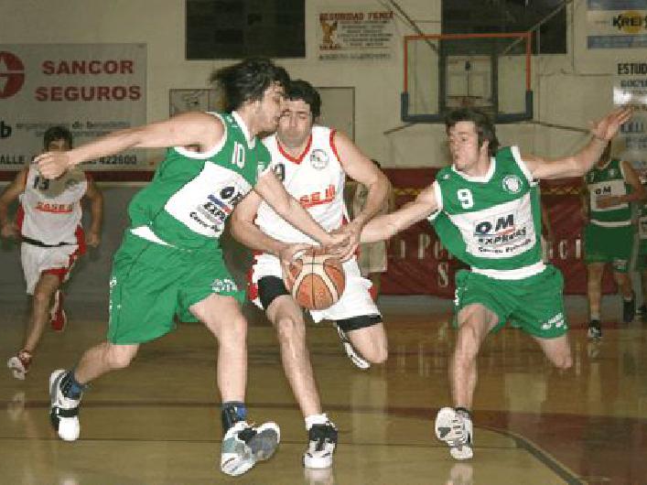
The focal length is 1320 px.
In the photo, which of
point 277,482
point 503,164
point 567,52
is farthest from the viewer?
point 567,52

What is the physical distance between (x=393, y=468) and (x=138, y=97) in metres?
14.6

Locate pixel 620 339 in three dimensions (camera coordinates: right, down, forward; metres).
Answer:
(3.08, 1.00, 13.70)

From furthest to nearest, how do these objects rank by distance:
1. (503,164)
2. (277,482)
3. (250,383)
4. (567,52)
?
(567,52) > (250,383) > (503,164) > (277,482)

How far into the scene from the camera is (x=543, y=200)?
60.1 ft

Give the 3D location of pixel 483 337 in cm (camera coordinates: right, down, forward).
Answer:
(87, 52, 719)

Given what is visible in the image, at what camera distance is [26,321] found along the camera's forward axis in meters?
16.0

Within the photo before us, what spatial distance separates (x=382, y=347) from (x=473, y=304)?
73 centimetres

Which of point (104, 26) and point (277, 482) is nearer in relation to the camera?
point (277, 482)

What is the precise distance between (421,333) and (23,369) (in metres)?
5.41

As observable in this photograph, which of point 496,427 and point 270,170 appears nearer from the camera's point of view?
point 270,170

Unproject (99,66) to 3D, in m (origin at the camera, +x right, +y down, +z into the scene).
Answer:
(-3.45, -2.71, 20.39)

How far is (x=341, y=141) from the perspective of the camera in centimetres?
750

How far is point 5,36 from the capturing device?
20.6 m

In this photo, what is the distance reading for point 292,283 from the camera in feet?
23.6

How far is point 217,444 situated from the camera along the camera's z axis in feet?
23.5

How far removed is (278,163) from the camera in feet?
24.6

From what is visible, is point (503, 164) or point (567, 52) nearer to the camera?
point (503, 164)

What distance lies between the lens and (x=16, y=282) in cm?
1995

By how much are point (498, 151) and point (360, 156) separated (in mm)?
780

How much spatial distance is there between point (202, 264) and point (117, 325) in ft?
1.75

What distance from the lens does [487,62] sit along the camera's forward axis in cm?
1860

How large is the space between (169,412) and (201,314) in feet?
7.35
